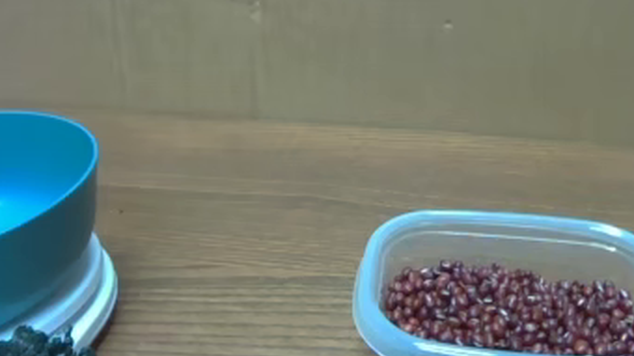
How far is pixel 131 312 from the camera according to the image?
39.2cm

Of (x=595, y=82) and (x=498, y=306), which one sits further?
(x=595, y=82)

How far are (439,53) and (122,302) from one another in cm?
36.7

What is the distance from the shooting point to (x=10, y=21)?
65.8cm

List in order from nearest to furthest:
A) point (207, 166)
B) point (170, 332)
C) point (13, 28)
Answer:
1. point (170, 332)
2. point (207, 166)
3. point (13, 28)

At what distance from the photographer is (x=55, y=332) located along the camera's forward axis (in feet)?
1.089

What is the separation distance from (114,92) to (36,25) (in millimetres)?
103

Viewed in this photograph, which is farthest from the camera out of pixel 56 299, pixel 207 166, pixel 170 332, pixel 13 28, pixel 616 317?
pixel 13 28

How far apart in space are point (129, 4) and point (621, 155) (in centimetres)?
51.5

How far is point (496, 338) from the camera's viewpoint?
0.289m

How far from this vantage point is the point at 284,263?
16.88 inches

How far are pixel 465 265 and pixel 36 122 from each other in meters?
0.280

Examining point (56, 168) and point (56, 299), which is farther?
point (56, 168)

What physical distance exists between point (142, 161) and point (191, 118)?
0.100 metres

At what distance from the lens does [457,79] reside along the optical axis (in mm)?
595

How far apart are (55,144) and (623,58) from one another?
0.495m

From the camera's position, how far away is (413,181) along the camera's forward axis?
0.527 m

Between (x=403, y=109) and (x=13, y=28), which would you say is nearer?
(x=403, y=109)

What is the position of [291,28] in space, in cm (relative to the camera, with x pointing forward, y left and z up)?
(60.3, 2.4, 15.0)

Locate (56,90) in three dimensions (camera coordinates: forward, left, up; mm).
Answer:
(687, 283, 97)

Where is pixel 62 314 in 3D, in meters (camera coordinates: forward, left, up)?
(0.337, 0.133, -0.071)

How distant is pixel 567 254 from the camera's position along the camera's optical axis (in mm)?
335

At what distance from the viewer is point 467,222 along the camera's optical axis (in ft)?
1.126
